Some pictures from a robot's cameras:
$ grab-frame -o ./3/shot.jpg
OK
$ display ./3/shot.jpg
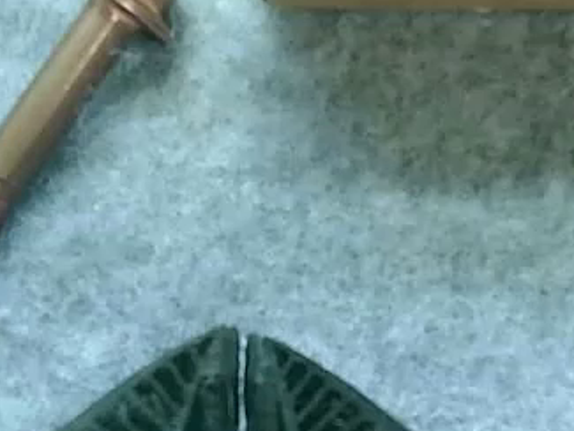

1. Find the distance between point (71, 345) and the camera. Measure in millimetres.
140 mm.
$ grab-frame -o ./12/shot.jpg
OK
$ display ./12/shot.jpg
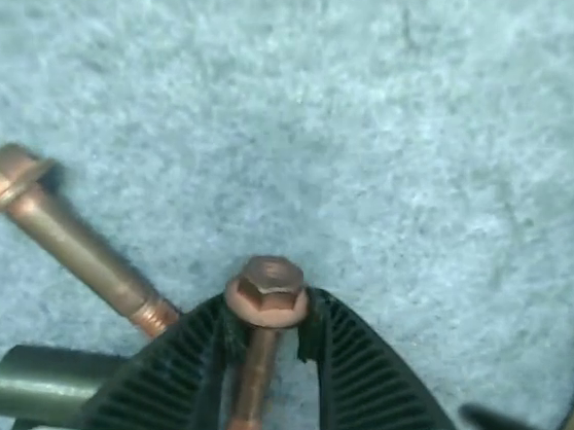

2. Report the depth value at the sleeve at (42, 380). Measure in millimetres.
116 mm.
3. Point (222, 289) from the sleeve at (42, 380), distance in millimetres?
50 mm.
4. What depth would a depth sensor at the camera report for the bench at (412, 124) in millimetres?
100 mm.
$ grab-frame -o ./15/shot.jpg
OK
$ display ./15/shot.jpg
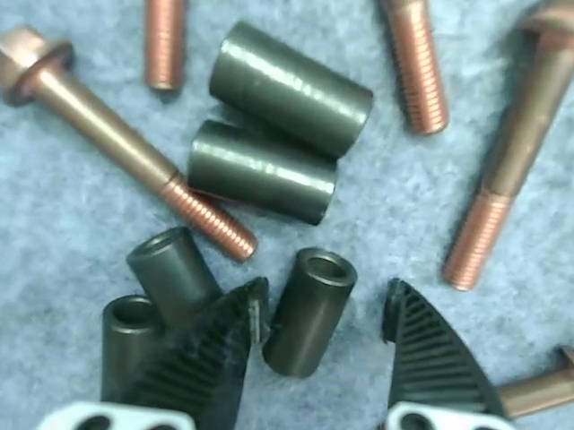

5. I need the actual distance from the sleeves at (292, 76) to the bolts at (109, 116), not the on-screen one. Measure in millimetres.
46 mm.
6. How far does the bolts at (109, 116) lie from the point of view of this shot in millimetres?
97 mm.
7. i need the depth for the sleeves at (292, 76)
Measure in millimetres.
86 mm.
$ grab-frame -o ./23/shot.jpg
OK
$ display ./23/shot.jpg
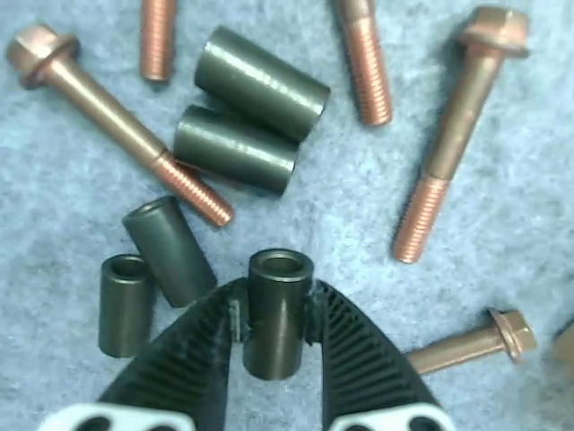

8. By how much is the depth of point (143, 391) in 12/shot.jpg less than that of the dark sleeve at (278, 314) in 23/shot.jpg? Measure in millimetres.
28 mm.
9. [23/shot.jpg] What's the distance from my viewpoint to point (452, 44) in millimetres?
114 mm.
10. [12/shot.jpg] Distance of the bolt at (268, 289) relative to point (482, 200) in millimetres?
53 mm.
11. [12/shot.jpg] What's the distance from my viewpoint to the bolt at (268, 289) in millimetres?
100 mm.
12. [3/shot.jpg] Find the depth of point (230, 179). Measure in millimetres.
143 mm.
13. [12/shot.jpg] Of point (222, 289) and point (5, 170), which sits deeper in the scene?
Point (222, 289).
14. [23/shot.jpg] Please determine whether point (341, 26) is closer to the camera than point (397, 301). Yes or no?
Yes.
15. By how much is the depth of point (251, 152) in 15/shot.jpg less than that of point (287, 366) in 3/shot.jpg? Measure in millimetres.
24 mm.
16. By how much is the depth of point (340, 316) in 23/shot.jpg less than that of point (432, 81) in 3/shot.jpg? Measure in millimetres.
33 mm.
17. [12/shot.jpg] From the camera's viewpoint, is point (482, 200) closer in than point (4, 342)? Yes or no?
Yes.
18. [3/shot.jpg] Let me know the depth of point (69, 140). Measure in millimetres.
146 mm.
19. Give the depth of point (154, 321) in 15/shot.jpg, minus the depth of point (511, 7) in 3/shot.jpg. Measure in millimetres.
-21 mm.
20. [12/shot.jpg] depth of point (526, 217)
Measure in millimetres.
109 mm.
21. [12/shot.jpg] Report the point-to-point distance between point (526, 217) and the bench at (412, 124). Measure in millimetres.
37 mm.
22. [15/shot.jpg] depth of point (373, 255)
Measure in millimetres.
117 mm.
